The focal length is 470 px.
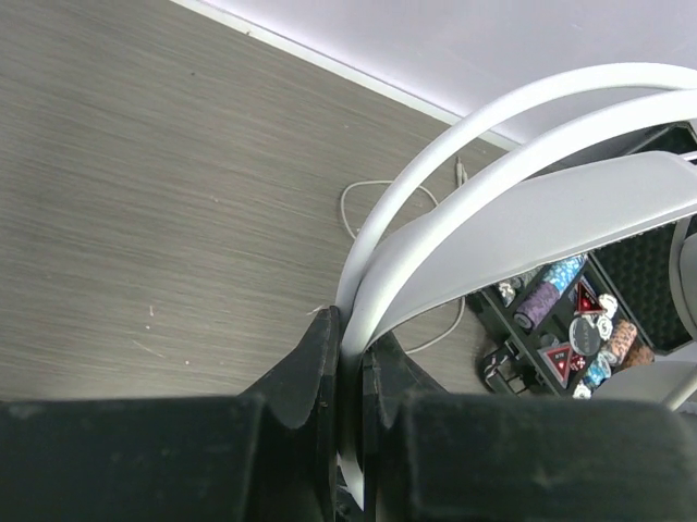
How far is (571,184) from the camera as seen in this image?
112mm

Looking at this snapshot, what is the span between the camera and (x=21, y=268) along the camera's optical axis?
0.462m

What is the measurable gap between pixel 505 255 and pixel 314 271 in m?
0.492

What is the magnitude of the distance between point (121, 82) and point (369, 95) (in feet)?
1.057

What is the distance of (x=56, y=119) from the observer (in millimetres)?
497

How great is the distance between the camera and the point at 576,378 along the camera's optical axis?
69.0 centimetres

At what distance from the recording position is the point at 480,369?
0.666 meters

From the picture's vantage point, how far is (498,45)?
59.7cm

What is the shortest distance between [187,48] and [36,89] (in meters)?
0.172

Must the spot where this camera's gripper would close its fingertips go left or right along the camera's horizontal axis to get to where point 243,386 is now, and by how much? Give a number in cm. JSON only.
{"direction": "left", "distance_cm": 11.9}

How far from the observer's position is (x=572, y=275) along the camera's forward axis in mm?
702

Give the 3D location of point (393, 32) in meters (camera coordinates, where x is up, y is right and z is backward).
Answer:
(0.295, 0.059, -0.605)

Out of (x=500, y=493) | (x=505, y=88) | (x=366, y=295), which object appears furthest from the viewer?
(x=505, y=88)

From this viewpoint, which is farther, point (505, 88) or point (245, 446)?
point (505, 88)

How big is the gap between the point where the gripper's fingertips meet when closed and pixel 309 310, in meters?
0.437

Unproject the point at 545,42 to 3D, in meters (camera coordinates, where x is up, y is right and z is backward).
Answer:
(0.274, 0.247, -0.582)

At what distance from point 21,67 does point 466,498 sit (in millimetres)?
617

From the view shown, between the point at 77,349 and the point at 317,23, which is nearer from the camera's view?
the point at 77,349

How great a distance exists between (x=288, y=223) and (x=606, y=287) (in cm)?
52.4

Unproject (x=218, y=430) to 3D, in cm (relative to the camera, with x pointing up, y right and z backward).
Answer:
(-1.2, -0.9, -3.2)

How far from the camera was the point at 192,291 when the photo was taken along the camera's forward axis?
0.526 m

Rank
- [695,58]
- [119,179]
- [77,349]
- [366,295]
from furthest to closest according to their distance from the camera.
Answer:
[695,58], [119,179], [77,349], [366,295]

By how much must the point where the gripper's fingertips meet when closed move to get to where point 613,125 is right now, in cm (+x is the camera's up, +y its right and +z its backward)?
(4.7, 5.4, 5.4)

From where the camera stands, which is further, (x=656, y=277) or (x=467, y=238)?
(x=656, y=277)

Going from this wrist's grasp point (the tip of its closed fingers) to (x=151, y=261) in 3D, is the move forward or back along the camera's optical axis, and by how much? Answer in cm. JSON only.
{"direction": "forward", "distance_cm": 36.4}

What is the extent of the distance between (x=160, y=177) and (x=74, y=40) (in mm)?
173

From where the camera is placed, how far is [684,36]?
1.761 ft
